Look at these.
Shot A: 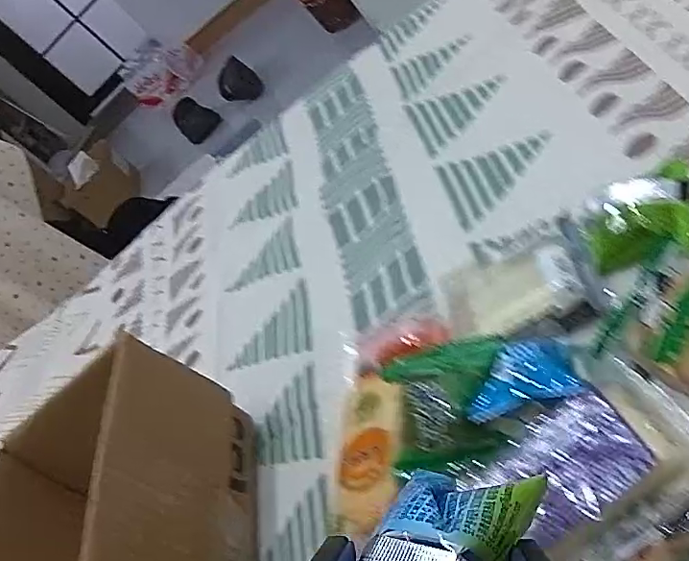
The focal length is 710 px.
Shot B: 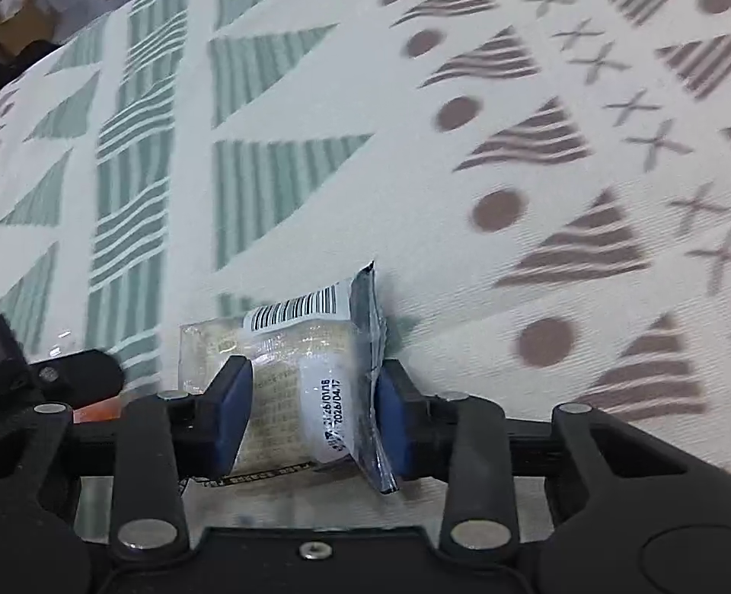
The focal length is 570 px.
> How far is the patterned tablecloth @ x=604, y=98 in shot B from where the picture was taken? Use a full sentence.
The camera depth at the patterned tablecloth @ x=604, y=98 in shot B is 18.0 centimetres.
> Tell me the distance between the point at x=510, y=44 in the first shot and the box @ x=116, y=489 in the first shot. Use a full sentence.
The distance from the point at x=510, y=44 in the first shot to the box @ x=116, y=489 in the first shot is 38.2 centimetres.
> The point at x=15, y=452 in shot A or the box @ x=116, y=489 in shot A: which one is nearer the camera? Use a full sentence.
In the comparison between the point at x=15, y=452 in shot A and the box @ x=116, y=489 in shot A, the closer to the camera is the box @ x=116, y=489 in shot A.
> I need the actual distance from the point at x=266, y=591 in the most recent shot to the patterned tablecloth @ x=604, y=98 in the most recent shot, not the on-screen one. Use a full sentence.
The Euclidean distance from the point at x=266, y=591 in the most recent shot to the patterned tablecloth @ x=604, y=98 in the most recent shot measures 18.8 centimetres.
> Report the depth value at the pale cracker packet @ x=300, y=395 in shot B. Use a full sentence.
Along the camera's viewing axis, the pale cracker packet @ x=300, y=395 in shot B is 13.0 centimetres out.
